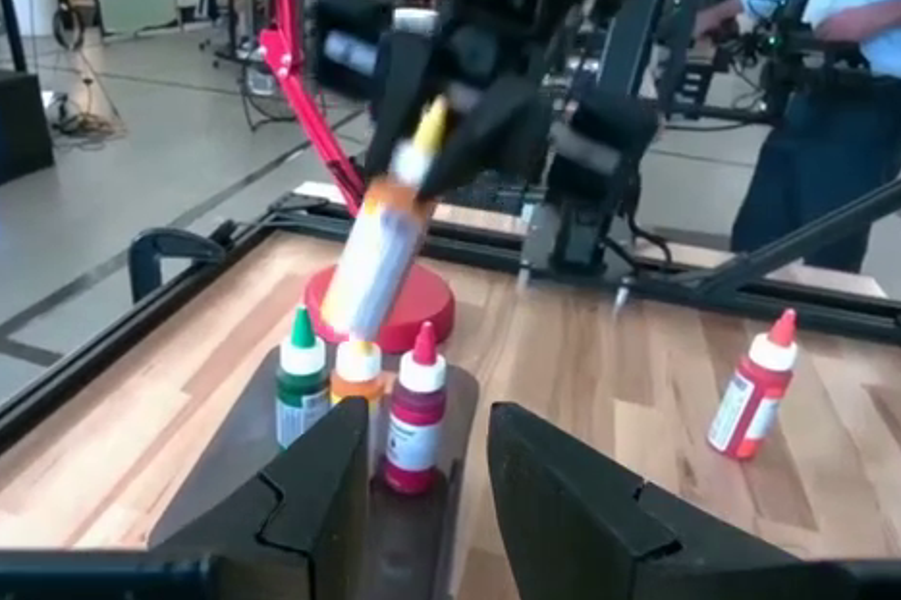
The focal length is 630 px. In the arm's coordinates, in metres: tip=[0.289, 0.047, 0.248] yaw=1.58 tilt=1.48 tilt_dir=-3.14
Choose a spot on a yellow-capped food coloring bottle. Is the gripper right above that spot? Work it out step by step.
Yellow-capped food coloring bottle: pixel (384, 242)
Going straight down, the gripper lands: below the picture
Gap right in the picture ≈ -0.008 m
Gap up in the picture ≈ 0.195 m
Picture right, in the arm's axes = (cos(yaw), sin(yaw)) = (cos(1.58), sin(1.58)) = (-0.009, 1.000)
Picture up, in the arm's axes = (-sin(yaw), cos(yaw)) = (-1.000, -0.009)
Move = gap right × picture right + gap up × picture up = -0.008 × (-0.009, 1.000) + 0.195 × (-1.000, -0.009) = (-0.195, -0.010) m
Goal = tip + move = (0.289, 0.047) + (-0.195, -0.010) = (0.094, 0.037) m
Length of the move = √((-0.195)² + (-0.010)²) = 0.195 m
Lined up (within 0.02 m)? 0.195 ≥ 0.02, so no
